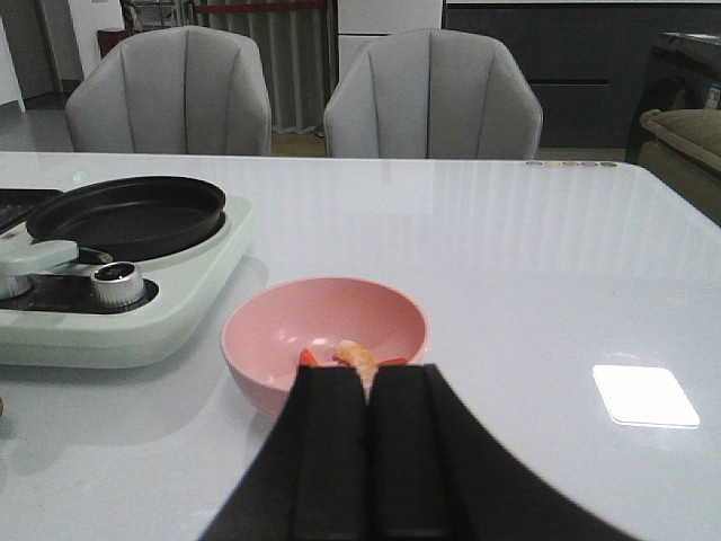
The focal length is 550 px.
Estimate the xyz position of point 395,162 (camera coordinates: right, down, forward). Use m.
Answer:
(0.061, -0.149, 0.869)

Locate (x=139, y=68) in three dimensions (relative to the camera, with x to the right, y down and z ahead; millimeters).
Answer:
(-508, -441, 1301)

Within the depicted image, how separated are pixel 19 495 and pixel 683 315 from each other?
0.493 m

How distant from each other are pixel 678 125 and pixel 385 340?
1.323 metres

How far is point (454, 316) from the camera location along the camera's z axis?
46.8 centimetres

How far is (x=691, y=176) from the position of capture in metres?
1.303

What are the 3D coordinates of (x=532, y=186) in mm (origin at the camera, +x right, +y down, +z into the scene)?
(241, -98, 766)

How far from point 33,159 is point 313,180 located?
47.6cm

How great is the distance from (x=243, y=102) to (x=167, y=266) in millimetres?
884

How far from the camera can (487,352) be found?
1.382ft

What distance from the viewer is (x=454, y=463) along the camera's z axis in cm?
7.8

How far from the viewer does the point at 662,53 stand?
1850mm

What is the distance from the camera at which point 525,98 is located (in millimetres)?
1151

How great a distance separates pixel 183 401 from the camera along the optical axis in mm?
374

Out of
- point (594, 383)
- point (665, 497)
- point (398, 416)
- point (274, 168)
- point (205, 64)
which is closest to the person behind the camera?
point (398, 416)

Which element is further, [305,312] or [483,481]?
[305,312]

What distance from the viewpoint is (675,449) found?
13.21 inches

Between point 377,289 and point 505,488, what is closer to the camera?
point 505,488

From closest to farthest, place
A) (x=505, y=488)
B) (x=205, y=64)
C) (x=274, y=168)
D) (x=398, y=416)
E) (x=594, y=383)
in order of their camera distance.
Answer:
(x=505, y=488) → (x=398, y=416) → (x=594, y=383) → (x=274, y=168) → (x=205, y=64)

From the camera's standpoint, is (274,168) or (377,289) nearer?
(377,289)

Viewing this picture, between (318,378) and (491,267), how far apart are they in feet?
1.525

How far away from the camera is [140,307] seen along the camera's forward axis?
0.369 meters

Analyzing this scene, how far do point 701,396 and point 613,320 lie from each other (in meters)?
0.096
